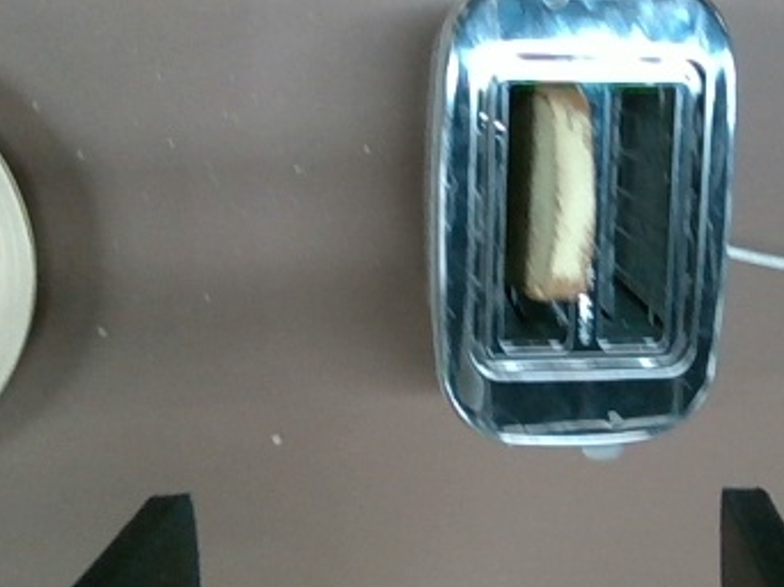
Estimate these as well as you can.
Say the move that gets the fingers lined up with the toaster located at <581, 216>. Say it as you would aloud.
Four centimetres right and two centimetres up.

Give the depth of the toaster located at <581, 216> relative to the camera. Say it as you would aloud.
Forty-one centimetres.

